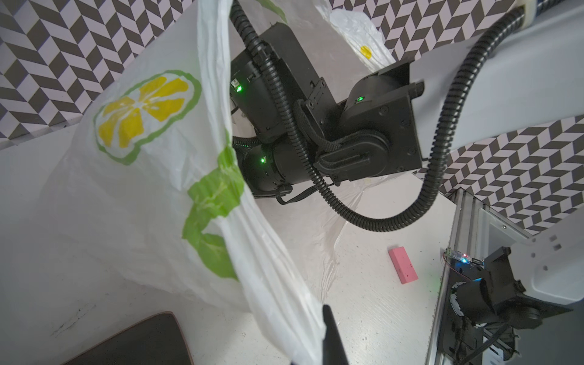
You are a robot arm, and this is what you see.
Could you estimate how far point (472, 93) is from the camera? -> roughly 11.7 centimeters
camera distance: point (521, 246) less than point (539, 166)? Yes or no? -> yes
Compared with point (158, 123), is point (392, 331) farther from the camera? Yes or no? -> yes
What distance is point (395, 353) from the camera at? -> roughly 30.9 centimeters
